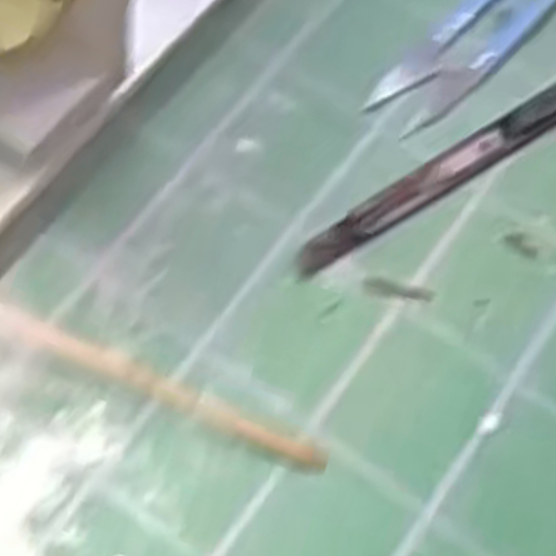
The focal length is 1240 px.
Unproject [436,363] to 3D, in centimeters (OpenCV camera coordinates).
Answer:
(4.5, 2.4, 36.5)

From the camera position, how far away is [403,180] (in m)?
0.385

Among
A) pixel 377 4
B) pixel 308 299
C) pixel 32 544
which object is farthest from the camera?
pixel 377 4

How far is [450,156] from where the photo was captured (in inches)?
15.36

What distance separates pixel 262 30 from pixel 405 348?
0.116 m

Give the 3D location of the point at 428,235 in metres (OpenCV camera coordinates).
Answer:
(0.045, -0.013, 0.377)

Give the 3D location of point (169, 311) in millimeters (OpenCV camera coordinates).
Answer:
(-32, 10, 361)

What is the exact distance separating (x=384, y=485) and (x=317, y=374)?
0.036m

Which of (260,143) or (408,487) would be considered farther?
(260,143)

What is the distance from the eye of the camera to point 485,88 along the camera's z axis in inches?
15.84

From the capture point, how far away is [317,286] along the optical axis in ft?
1.212

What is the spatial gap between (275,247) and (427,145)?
0.061 m

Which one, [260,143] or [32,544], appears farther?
[260,143]

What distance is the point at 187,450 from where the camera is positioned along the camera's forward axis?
0.344 metres

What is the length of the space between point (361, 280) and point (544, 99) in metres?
0.089

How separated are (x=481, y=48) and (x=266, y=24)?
0.071 meters

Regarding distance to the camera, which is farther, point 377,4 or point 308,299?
point 377,4

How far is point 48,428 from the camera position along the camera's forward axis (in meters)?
0.343

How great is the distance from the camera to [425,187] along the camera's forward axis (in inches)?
15.07

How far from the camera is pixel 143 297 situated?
36.3cm

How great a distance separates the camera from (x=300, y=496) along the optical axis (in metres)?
0.342

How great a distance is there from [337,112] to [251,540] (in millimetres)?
139

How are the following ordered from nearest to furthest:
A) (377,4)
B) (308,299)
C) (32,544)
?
(32,544)
(308,299)
(377,4)
